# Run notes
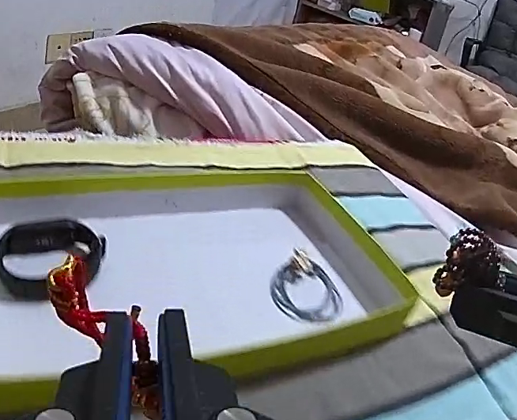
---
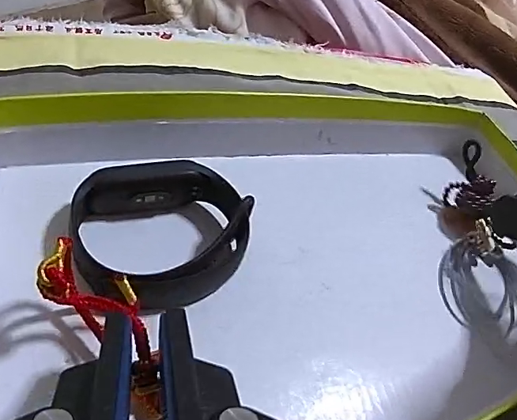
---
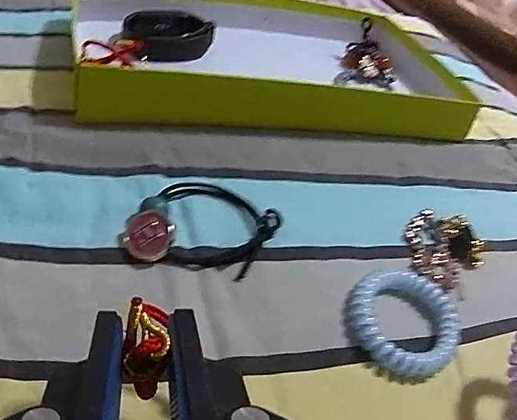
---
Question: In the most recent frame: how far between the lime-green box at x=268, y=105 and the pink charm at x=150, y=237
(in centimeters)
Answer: Just about 11.6 centimeters.

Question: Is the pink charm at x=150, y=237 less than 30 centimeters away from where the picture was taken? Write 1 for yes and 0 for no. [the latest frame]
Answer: 1

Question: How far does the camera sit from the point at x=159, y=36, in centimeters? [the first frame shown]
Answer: 72.9 centimeters or so.

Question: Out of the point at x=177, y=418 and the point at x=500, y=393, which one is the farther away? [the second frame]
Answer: The point at x=500, y=393 lies farther out.

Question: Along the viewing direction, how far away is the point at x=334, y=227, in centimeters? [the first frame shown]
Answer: I'd estimate 37.5 centimeters.

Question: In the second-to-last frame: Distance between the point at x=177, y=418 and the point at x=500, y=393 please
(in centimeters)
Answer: I get 15.6 centimeters.

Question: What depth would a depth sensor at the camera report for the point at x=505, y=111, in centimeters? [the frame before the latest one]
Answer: I'd estimate 37.6 centimeters.

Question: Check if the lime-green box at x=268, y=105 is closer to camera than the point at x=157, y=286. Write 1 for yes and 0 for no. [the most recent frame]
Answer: 0

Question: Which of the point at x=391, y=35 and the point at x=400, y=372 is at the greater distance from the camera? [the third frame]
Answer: The point at x=391, y=35, it's more distant.

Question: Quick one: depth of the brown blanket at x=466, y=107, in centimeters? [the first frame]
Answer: The brown blanket at x=466, y=107 sits about 111.1 centimeters away.

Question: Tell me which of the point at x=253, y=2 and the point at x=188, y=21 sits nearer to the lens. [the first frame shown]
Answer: Closer: the point at x=188, y=21

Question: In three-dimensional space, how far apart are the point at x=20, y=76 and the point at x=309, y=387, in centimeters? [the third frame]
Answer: About 23.7 centimeters apart.

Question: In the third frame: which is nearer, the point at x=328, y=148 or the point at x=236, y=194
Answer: The closer one is the point at x=236, y=194.

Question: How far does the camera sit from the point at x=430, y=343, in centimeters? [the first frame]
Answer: The depth is 32.0 centimeters.

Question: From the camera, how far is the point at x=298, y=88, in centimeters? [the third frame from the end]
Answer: About 72.0 centimeters from the camera.

